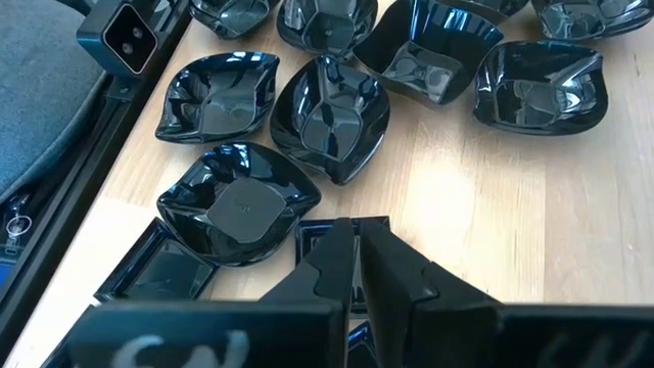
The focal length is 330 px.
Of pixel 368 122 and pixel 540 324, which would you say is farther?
pixel 368 122

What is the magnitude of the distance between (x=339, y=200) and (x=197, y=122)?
5.01 inches

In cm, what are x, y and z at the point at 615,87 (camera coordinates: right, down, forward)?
(23.0, -7.5, 26.0)

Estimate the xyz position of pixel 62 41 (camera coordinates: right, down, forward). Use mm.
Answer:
(-356, -190, 444)

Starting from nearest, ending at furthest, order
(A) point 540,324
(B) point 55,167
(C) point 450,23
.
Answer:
(A) point 540,324 < (C) point 450,23 < (B) point 55,167

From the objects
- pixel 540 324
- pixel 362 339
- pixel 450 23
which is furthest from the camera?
pixel 450 23

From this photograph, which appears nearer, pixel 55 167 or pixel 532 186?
pixel 532 186

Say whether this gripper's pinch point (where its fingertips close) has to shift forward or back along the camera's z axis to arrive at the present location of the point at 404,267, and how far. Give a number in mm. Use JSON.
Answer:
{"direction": "back", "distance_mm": 37}

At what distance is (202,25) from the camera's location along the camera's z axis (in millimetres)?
295

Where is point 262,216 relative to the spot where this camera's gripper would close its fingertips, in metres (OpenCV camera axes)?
(-0.055, 0.006, 0.124)

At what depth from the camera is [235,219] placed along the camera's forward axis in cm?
23.4

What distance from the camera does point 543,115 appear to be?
237 mm

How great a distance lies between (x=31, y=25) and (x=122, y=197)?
0.354 m

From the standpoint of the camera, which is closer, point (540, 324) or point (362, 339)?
point (540, 324)

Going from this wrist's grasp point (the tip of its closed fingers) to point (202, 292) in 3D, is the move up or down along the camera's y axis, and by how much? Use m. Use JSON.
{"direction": "down", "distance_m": 0.056}

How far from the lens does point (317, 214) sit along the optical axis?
9.33 inches

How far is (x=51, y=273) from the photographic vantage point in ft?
0.771

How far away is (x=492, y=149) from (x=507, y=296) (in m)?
0.107

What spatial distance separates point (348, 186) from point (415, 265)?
17.5 cm

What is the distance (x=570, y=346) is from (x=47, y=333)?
0.289m

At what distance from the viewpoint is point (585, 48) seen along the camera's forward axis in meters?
0.246

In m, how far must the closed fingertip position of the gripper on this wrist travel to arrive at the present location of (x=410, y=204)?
0.139

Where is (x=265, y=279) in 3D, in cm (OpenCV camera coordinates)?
(-4.1, 6.6, 22.2)

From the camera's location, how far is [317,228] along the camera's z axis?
0.223 metres

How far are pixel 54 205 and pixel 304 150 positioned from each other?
198 mm

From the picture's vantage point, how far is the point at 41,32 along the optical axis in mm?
431

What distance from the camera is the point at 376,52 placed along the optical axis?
269 millimetres
